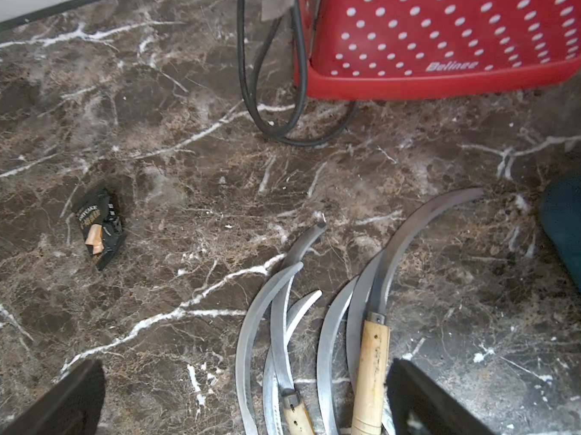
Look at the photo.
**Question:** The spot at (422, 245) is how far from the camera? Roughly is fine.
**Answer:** About 32cm.

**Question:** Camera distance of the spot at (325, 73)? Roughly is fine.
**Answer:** About 29cm.

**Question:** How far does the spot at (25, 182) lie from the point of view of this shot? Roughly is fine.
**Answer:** About 31cm.

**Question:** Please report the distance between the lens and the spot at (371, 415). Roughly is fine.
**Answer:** About 26cm.

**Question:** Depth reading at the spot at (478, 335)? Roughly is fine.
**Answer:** About 31cm.

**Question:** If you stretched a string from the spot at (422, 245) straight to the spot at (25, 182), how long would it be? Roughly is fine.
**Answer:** About 46cm.

